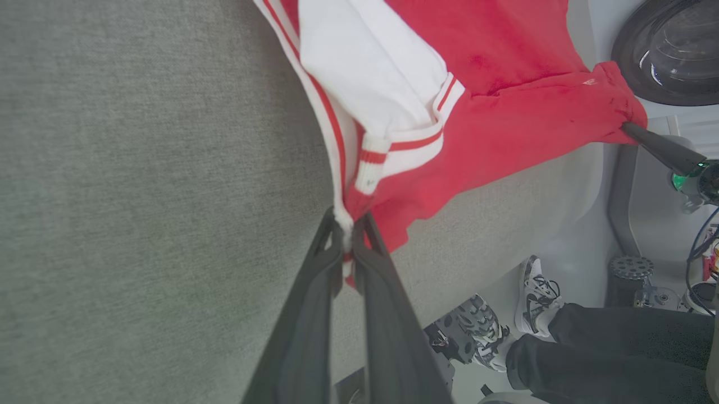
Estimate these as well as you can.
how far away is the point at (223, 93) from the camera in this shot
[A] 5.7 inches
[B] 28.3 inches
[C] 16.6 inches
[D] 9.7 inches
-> A
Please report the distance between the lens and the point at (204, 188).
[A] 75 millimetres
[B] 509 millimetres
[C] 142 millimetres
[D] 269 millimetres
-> C
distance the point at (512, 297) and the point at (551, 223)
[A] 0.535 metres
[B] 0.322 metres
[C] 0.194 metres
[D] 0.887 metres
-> D
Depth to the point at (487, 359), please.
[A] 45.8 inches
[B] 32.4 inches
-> B
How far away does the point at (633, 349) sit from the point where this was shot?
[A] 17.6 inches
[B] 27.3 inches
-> B
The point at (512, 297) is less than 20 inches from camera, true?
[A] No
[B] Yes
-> A
